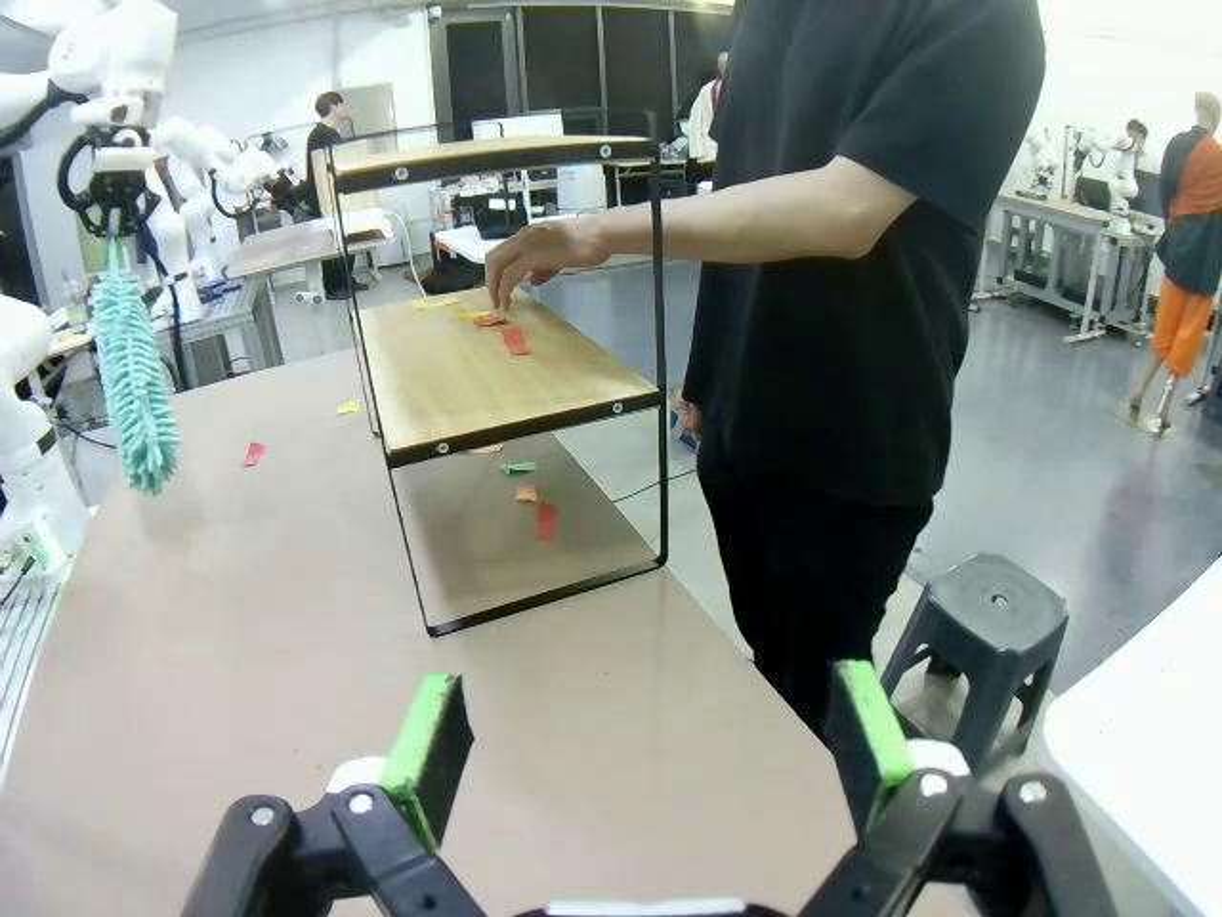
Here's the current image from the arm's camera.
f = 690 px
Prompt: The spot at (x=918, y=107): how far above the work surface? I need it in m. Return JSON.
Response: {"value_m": 0.370}

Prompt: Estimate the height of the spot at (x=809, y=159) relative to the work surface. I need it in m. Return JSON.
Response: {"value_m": 0.316}

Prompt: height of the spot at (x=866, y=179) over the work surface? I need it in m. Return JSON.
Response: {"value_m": 0.310}

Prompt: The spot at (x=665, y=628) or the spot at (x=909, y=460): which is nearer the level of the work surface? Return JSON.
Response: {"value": "spot at (x=665, y=628)"}

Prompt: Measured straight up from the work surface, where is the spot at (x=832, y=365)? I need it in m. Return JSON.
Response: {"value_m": 0.137}

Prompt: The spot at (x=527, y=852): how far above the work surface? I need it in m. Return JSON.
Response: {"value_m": 0.000}

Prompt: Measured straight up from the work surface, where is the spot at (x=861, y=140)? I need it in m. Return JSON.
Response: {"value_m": 0.339}

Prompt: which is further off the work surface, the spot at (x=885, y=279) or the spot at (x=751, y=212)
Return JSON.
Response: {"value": "spot at (x=751, y=212)"}

